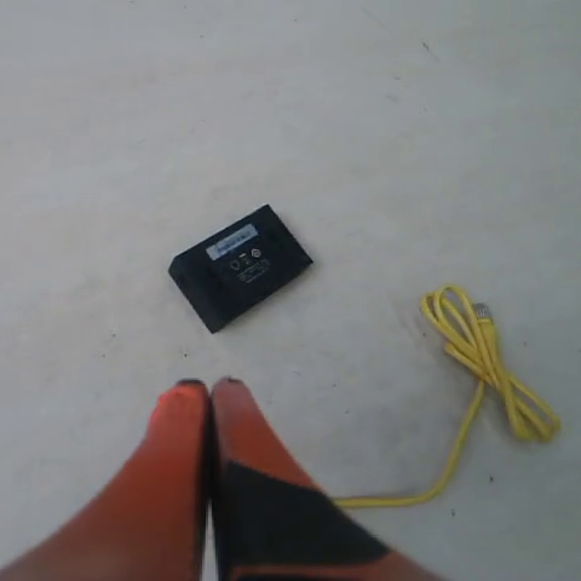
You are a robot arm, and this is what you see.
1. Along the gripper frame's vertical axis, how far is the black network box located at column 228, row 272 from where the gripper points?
Move the gripper 68 mm down.
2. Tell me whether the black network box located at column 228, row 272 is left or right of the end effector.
Should be right.
